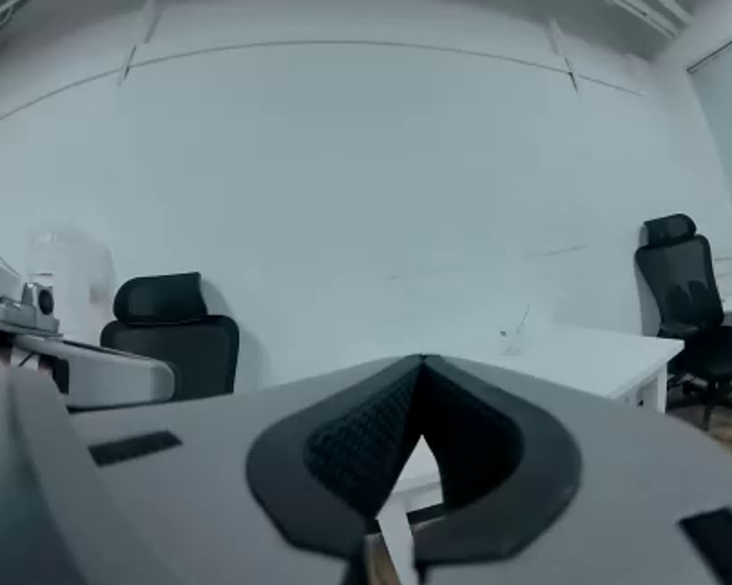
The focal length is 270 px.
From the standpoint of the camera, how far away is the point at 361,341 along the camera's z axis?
103.4 centimetres

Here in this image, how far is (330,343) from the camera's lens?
1031mm

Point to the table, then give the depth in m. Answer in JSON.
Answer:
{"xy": [580, 359], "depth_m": 0.648}

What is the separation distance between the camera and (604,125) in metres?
1.048

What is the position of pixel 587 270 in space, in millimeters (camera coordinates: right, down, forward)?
(1081, -56, 1075)

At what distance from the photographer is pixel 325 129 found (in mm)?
985

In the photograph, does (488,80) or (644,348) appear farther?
(488,80)

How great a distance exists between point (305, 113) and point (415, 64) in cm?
58.4

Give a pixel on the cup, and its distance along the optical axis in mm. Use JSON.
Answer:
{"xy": [520, 335], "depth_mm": 795}

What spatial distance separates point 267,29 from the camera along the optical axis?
93.7 cm

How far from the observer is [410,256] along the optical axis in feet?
3.376

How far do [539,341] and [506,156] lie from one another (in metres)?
0.830

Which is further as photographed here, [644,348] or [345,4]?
[345,4]

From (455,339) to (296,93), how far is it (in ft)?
3.975

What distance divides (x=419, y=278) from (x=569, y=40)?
6.561 feet

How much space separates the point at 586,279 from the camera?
1075mm

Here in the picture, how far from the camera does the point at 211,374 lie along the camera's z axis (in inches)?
35.43

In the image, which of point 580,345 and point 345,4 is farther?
point 345,4

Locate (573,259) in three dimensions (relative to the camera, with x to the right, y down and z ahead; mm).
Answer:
(982, -115, 1068)
